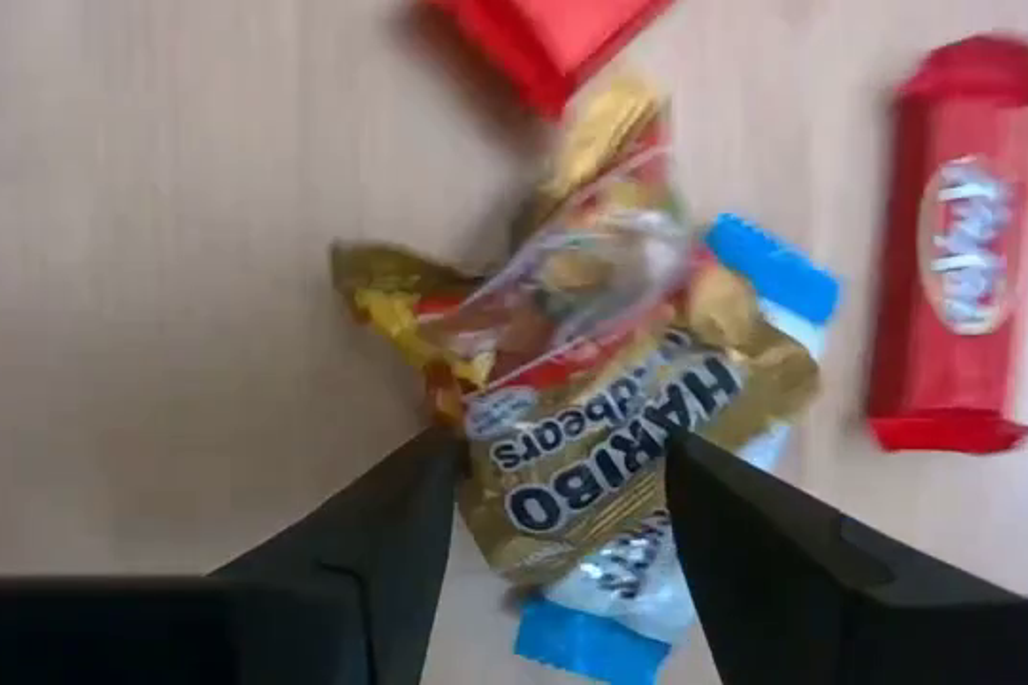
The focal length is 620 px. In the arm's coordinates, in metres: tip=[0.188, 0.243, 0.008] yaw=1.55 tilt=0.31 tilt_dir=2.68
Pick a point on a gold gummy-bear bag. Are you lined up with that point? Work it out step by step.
Gold gummy-bear bag: pixel (610, 398)
Spot straight below the gripper: (570, 450)
Error right in the picture ≈ 0.006 m
Error up in the picture ≈ 0.009 m
Picture right, in the arm's axes = (cos(yaw), sin(yaw)) = (cos(1.55), sin(1.55)) = (0.021, 1.000)
Picture up, in the arm's axes = (-sin(yaw), cos(yaw)) = (-1.000, 0.021)
Move = error right × picture right + error up × picture up = 0.006 × (0.021, 1.000) + 0.009 × (-1.000, 0.021) = (-0.009, 0.006) m
Goal = tip + move = (0.188, 0.243) + (-0.009, 0.006) = (0.179, 0.249) m
Distance to move = √((-0.009)² + 0.006²) = 0.011 m
Lined up (within 0.02 m)? 0.011 < 0.02, so yes
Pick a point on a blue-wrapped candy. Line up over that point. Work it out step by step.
Blue-wrapped candy: pixel (771, 267)
Spot straight below the gripper: (570, 450)
Error right in the picture ≈ 0.043 m
Error up in the picture ≈ 0.033 m
Picture right, in the arm's axes = (cos(yaw), sin(yaw)) = (cos(1.55), sin(1.55)) = (0.021, 1.000)
Picture up, in the arm's axes = (-sin(yaw), cos(yaw)) = (-1.000, 0.021)
Move = error right × picture right + error up × picture up = 0.043 × (0.021, 1.000) + 0.033 × (-1.000, 0.021) = (-0.032, 0.044) m
Goal = tip + move = (0.188, 0.243) + (-0.032, 0.044) = (0.156, 0.287) m
Distance to move = √((-0.032)² + 0.044²) = 0.054 m
Lined up to begin with (within 0.02 m)? 0.054 ≥ 0.02, so no
